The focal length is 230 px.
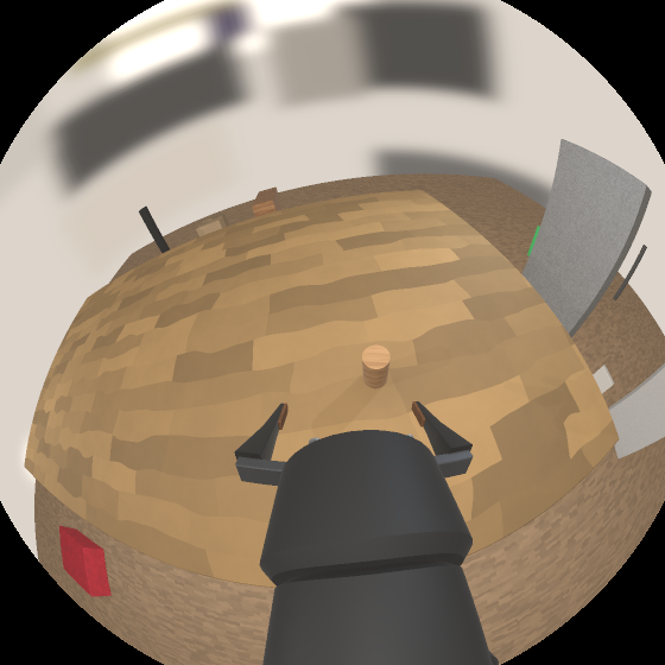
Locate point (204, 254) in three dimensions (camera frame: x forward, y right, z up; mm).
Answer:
(570, -366, 223)

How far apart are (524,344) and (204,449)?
46.9 cm

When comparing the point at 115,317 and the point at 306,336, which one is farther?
the point at 115,317

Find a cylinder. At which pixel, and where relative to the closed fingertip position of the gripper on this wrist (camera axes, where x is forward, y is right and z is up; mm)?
(375,366), offset (93, 33, 12)

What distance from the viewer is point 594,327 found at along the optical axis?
113.1 centimetres

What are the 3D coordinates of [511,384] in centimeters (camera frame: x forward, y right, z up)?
(23.4, 23.3, -6.7)

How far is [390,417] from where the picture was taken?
0.242m

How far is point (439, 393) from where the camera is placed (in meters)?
0.249

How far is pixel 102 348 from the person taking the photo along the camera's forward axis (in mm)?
407

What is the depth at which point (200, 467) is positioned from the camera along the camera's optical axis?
225 mm

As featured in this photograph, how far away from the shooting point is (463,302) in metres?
0.329

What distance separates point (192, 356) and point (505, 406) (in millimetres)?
464

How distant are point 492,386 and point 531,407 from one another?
6.7 cm

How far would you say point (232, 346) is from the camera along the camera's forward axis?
1.116 feet

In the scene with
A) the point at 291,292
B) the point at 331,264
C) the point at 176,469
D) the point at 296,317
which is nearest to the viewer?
the point at 176,469

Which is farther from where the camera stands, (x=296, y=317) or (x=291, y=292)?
(x=291, y=292)

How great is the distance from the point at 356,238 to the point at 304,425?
0.402 m

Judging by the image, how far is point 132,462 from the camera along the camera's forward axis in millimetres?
225
